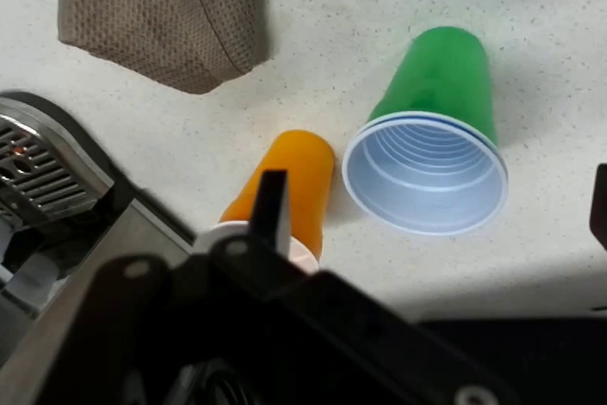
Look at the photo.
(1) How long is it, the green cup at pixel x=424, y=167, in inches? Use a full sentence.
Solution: At full length, the green cup at pixel x=424, y=167 measures close to 4.5 inches.
